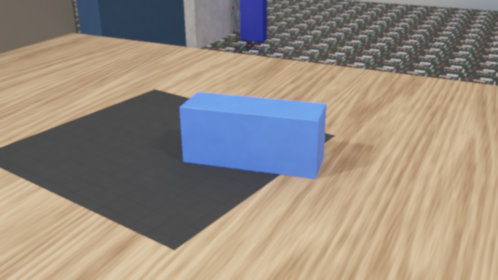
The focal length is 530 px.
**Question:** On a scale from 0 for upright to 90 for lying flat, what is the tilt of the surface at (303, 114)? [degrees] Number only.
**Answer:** 89

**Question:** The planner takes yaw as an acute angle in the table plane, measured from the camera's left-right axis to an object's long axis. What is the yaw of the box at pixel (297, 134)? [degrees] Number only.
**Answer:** 17

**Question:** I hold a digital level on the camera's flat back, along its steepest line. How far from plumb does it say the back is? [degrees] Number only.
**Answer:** 24

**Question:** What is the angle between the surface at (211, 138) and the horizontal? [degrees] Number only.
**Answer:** 90

